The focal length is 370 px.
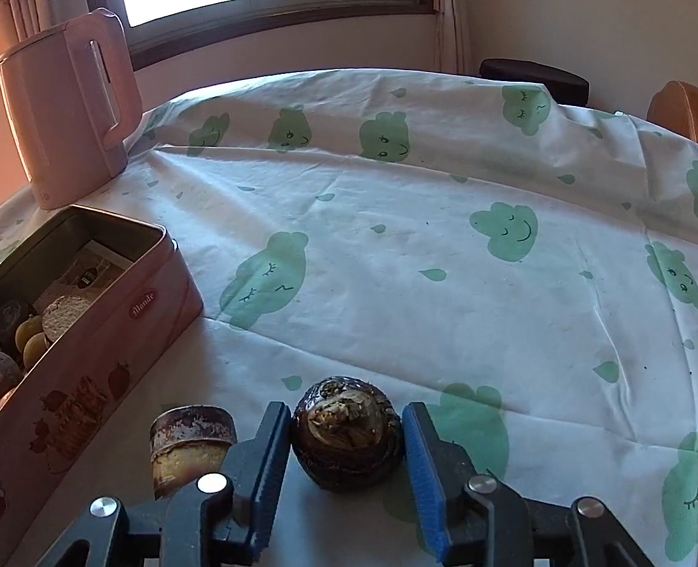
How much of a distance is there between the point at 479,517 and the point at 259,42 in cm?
145.9

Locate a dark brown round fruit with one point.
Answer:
(347, 432)

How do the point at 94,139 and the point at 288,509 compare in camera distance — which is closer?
the point at 288,509

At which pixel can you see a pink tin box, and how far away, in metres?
(97, 384), 0.131 metres

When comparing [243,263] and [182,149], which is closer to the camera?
[243,263]

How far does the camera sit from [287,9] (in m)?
1.17

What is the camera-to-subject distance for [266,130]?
0.33 metres

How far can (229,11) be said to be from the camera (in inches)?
40.35

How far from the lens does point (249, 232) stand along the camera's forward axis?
228 mm

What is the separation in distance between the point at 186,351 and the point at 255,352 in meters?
0.04

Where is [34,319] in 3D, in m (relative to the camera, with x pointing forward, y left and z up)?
(0.162, 0.188, -0.016)

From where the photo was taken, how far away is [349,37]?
1403 millimetres

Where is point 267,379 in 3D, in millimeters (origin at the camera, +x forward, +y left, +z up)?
(149, 34, -40)

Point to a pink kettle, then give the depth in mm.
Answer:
(67, 105), 281 mm

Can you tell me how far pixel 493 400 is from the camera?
132 millimetres

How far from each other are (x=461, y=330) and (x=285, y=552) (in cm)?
11.5

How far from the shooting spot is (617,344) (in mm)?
142

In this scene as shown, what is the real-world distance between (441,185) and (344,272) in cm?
11.4

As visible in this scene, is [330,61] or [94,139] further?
[330,61]

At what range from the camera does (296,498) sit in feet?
0.36
